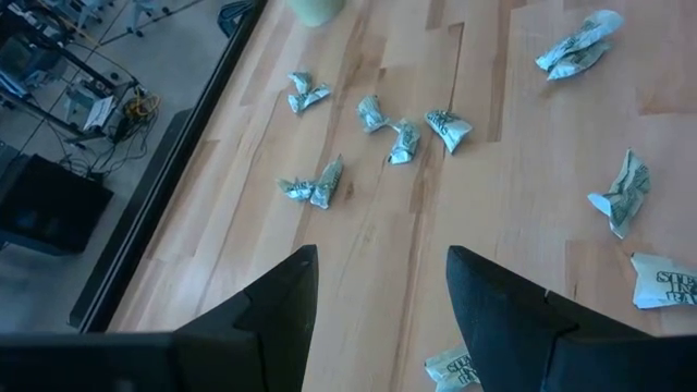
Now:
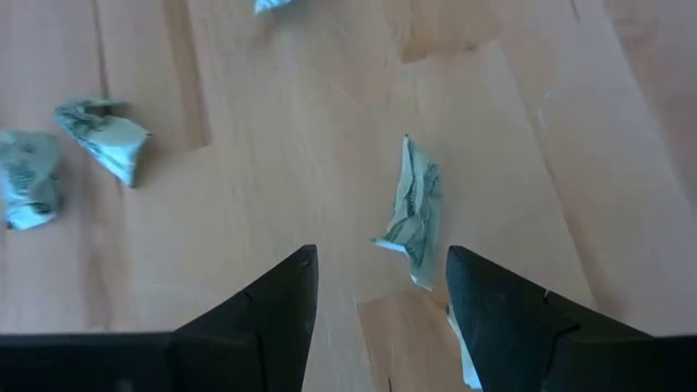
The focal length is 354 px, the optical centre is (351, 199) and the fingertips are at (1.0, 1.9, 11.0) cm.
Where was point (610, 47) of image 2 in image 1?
out of view
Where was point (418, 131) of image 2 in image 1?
[640, 152]
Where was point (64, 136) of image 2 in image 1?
[425, 126]
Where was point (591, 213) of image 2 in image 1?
out of view
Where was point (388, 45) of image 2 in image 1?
[631, 104]
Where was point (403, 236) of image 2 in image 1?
[612, 200]
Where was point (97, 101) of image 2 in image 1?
[448, 111]
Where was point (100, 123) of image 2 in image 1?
[449, 120]
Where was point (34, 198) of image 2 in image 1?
[408, 148]
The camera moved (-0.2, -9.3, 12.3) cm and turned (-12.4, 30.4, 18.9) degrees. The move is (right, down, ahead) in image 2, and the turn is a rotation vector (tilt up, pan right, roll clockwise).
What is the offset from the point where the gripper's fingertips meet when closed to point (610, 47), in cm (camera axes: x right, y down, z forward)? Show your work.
Match in image 1: out of view, so can't triangulate
Depth by eye: about 14.6 cm
Right of the camera: about 10.8 cm
Down from the camera: about -6.4 cm
Offset = (right, down, depth) - fingertips = (10.8, -6.4, 14.6) - (1.0, 1.9, 11.0) = (9.8, -8.3, 3.6) cm
Between the fingers? no
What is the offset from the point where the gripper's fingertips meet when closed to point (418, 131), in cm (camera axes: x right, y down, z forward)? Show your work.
Match in image 1: (640, 152)
Lens distortion: small
Corrected for the turn = (640, 152) rotated by (12.4, -30.4, -18.9) degrees = (382, 38)
Shift in y = 38 - 131 = -93 px
Pixels from centre = 38 - 199 = -161 px
Depth = (focal length * move down - pixels from centre * move ahead) / shift = (354 * (-9.3) - (-161) * 12.3) / (-93) = (-3292.2 - (-1980.3)) / (-93) = -1311.9 / (-93) = 14.1 cm
Right of the camera = (x - centre x) * depth / focal length = (418 - 351) * 14.1 / 354 = 2.7 cm
Down from the camera = (y - centre y) * depth / focal length = (131 - 199) * 14.1 / 354 = -2.7 cm
Offset = (right, down, depth) - fingertips = (2.7, -2.7, 14.1) - (1.0, 1.9, 11.0) = (1.7, -4.6, 3.1) cm
Between the fingers? no
